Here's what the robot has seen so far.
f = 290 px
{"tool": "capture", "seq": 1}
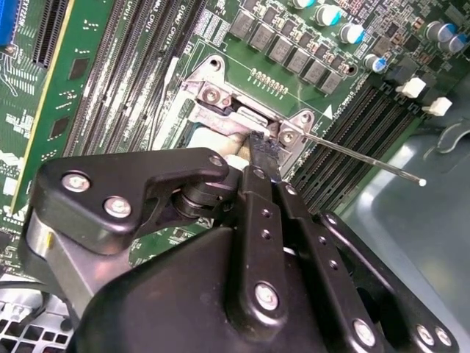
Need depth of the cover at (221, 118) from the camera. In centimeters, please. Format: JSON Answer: {"value_cm": 14.5}
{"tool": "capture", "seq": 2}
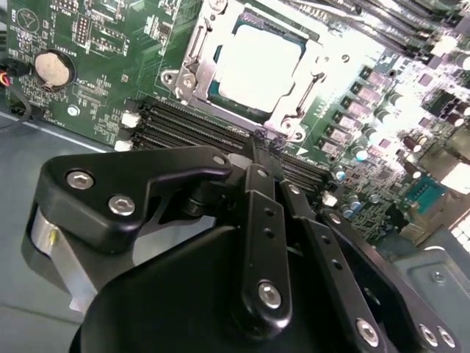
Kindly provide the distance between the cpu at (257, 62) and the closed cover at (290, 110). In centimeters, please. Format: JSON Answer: {"value_cm": 3.7}
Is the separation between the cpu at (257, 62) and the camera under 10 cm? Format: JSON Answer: {"value": false}
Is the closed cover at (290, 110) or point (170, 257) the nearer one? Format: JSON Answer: {"value": "point (170, 257)"}
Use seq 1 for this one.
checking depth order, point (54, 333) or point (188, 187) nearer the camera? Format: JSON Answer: {"value": "point (188, 187)"}
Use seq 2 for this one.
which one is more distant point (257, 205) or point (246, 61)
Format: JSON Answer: {"value": "point (246, 61)"}
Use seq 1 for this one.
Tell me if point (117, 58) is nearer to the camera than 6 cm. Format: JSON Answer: {"value": false}
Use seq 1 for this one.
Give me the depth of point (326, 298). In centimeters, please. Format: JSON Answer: {"value_cm": 7.2}
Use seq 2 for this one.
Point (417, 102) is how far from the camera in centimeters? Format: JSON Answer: {"value_cm": 18.8}
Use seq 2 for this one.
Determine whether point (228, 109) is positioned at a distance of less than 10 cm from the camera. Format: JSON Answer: {"value": false}
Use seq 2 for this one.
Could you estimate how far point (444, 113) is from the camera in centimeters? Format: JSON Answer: {"value_cm": 18.0}
